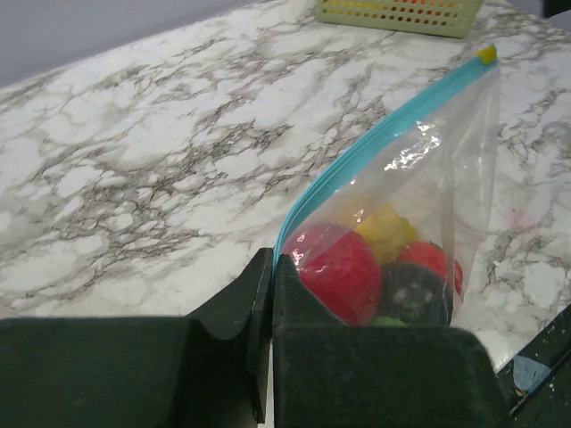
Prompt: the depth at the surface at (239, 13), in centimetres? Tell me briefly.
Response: The surface at (239, 13) sits 66.2 cm from the camera.

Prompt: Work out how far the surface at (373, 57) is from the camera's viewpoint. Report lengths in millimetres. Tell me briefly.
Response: Seen from the camera, the surface at (373, 57) lies at a depth of 585 mm.

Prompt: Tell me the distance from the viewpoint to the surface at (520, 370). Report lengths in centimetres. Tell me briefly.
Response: Seen from the camera, the surface at (520, 370) lies at a depth of 32.6 cm.

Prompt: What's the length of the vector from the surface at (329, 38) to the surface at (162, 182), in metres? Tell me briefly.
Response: From the surface at (329, 38) to the surface at (162, 182) it is 0.399 m.

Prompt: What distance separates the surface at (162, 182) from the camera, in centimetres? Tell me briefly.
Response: From the lens, the surface at (162, 182) is about 44.3 cm away.

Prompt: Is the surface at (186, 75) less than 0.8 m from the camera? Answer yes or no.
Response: yes

